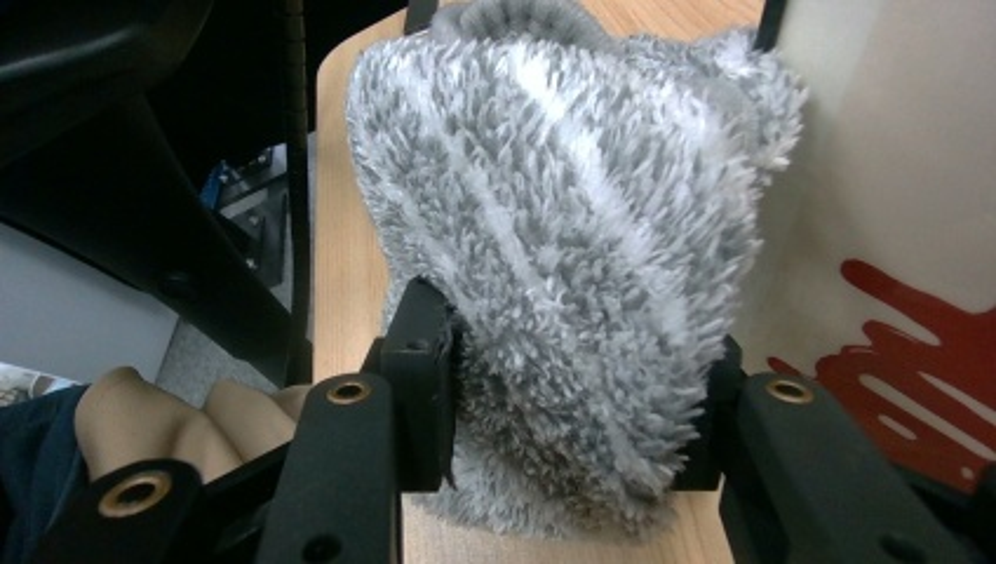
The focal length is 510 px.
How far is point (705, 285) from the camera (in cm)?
6.9
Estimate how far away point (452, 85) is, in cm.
7.3
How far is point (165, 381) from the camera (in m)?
1.21
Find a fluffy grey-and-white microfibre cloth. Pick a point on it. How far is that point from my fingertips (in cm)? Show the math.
Where the fingertips would meet: at (536, 311), depth ≈ 11.2 cm
Fluffy grey-and-white microfibre cloth: at (569, 151), depth ≈ 6.9 cm
Forward = object depth − fingertip depth = 6.9 − 11.2 = -4.3 cm
Right of the fingertips ≈ 0.1 cm
Down from the fingertips ≈ -2.4 cm
Total distance = √(forward² + right² + down²) = √((-4.3)² + 0.1² + (-2.4)²) = 4.9 cm
